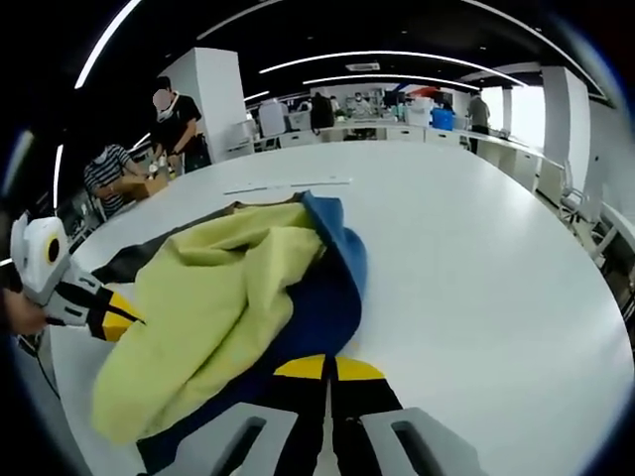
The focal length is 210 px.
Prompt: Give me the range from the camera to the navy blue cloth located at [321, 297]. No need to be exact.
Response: 0.15 meters.

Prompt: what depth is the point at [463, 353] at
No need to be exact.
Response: 0.10 meters.

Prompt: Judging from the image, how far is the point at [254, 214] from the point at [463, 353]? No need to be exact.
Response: 0.25 meters.

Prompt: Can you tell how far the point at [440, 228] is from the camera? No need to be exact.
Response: 0.21 meters.

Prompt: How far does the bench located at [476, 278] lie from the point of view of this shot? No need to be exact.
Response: 0.14 meters.

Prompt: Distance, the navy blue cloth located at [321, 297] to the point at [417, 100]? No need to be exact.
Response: 2.38 meters.

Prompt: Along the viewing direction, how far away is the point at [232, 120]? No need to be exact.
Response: 2.37 meters.

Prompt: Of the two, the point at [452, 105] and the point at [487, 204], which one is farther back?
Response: The point at [452, 105].

